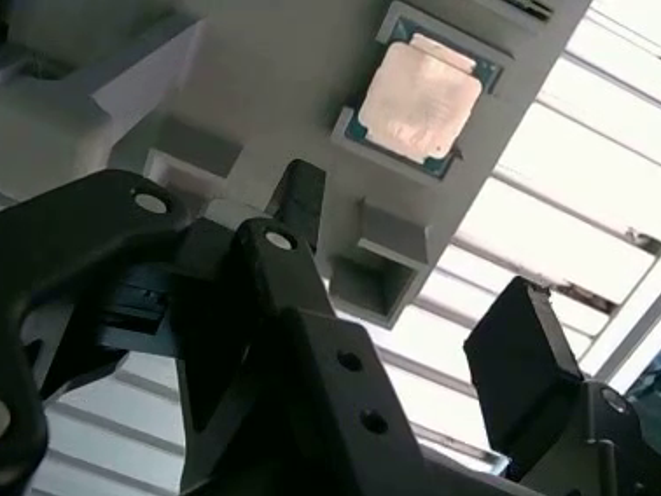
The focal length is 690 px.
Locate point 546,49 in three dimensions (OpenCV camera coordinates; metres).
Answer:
(0.092, -0.084, 0.293)

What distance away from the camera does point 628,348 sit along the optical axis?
14.30 inches

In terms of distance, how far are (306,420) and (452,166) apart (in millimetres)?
242

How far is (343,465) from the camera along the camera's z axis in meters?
0.07

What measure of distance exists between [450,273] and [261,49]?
0.14 m

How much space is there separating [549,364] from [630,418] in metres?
0.02

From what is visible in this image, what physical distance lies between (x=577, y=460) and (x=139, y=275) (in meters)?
0.07

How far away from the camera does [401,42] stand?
28.2cm

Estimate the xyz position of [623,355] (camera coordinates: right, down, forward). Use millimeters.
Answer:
(160, 59, 366)

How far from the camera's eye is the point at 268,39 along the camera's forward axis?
30.0 centimetres

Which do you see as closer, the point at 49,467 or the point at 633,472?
the point at 633,472

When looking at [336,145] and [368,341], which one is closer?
[368,341]

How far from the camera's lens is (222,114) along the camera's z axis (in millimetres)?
316

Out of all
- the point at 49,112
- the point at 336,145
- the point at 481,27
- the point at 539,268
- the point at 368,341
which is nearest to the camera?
the point at 368,341

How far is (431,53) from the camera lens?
0.28 metres

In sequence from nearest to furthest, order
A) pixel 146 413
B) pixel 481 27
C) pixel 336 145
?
pixel 481 27 → pixel 336 145 → pixel 146 413

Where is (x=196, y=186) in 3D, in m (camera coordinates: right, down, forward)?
(-0.062, -0.029, 0.331)

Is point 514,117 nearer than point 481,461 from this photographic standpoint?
Yes

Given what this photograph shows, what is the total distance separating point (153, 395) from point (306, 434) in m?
0.34

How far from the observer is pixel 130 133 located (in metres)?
0.32

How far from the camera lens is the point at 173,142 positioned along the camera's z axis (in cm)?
30.2

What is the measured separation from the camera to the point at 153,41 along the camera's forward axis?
0.835ft

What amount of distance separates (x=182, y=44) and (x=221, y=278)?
20.1 centimetres
